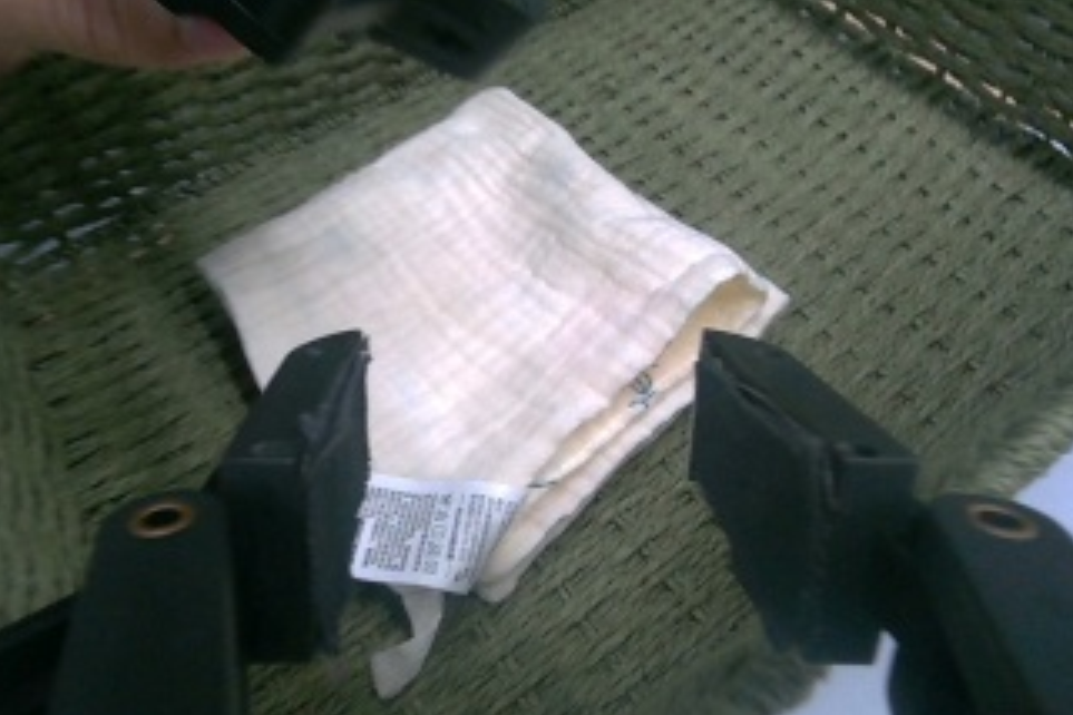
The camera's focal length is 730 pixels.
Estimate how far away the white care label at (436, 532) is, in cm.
19.0
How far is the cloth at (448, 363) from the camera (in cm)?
24.3
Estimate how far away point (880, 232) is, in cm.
26.8
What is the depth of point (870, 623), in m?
0.073
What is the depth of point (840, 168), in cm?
28.6
